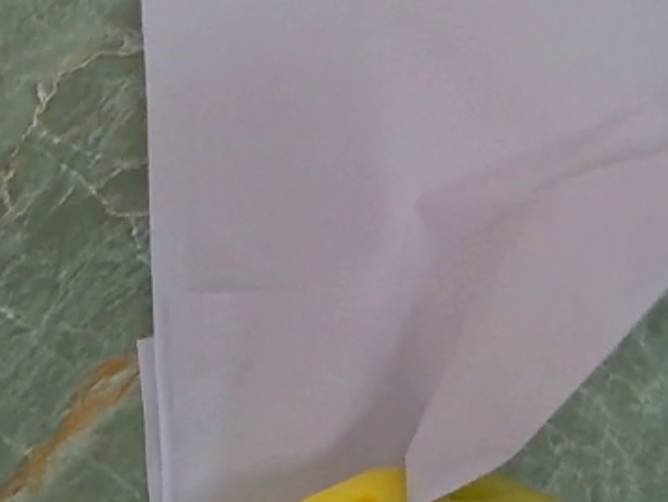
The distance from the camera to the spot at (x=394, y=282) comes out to 0.108 m.
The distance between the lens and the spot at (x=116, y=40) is 0.127 m.
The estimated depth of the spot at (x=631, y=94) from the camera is 0.120 m.
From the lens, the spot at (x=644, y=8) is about 0.126 m away.
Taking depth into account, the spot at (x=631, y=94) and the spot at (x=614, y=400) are 0.053 m apart.
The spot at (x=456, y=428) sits 0.098 m from the camera.
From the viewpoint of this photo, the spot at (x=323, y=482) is 0.099 m away.
